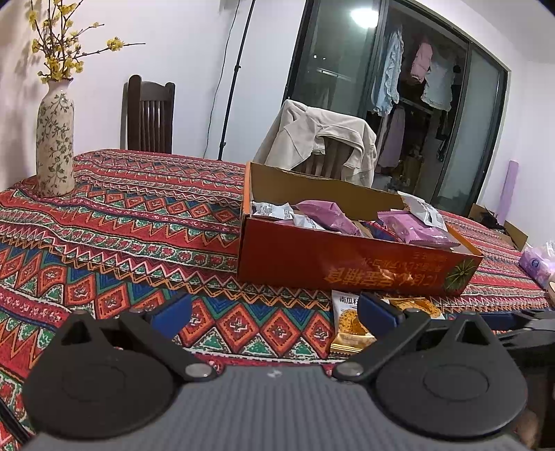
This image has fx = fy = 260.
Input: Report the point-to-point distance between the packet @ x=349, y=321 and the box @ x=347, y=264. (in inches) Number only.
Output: 2.3
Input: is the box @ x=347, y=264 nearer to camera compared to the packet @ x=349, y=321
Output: No
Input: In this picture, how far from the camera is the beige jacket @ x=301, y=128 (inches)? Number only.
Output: 45.3
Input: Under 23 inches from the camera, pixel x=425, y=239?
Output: Yes
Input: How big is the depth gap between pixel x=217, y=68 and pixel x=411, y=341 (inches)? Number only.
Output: 54.6
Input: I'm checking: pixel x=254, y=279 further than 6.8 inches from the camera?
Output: Yes
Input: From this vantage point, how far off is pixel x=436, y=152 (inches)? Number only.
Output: 125.6
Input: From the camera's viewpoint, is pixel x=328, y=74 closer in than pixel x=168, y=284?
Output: No
